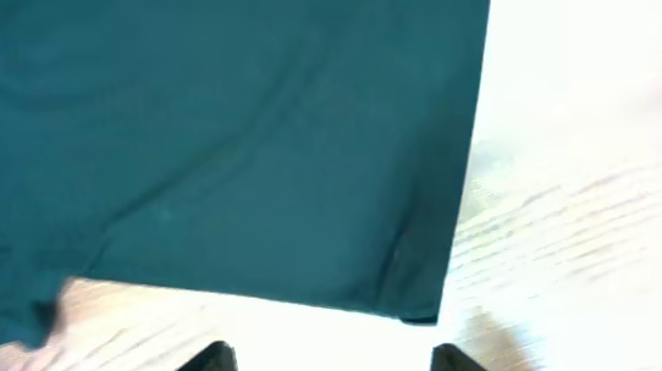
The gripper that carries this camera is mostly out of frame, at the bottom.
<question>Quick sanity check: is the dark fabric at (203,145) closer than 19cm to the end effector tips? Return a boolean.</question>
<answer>False</answer>
